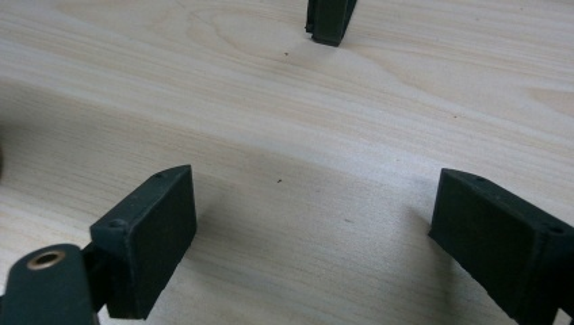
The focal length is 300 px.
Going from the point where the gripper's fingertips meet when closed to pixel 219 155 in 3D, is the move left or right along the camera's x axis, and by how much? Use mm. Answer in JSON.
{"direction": "left", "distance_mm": 35}

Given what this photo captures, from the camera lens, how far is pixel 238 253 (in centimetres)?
9.7

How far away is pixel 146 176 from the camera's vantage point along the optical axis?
110 mm

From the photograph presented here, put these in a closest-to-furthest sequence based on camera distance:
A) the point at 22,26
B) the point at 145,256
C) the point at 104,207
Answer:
the point at 145,256
the point at 104,207
the point at 22,26

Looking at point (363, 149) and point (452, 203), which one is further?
point (363, 149)

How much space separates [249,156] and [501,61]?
12.9 centimetres

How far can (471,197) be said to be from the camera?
7.3 cm

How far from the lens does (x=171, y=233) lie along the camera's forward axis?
0.235 ft

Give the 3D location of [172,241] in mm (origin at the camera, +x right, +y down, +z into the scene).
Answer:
(-28, 20, 73)

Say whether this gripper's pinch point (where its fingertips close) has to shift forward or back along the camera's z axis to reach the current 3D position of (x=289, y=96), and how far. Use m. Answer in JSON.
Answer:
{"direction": "forward", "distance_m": 0.018}

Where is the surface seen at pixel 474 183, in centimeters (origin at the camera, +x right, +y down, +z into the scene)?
(4.8, 0.5, 7.5)

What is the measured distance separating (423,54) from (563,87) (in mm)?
63

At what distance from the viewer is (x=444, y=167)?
0.113 m

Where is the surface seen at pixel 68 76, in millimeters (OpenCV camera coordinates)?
(-102, -40, 136)

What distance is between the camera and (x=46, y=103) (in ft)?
0.422

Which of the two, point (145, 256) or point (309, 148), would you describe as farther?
point (309, 148)

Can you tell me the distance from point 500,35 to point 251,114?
134 mm

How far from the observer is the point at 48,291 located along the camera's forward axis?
0.152ft

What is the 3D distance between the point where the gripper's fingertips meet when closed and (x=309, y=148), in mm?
13

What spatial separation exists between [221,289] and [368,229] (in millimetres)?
52

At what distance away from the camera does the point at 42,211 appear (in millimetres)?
105

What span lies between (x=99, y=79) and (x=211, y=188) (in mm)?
81

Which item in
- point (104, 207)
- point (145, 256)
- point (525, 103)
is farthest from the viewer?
point (525, 103)

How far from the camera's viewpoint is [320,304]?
9.0 cm

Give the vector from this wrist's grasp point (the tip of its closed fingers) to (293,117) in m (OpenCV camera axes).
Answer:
(-0.006, -0.026, 0.012)

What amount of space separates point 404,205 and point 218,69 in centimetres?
10.0
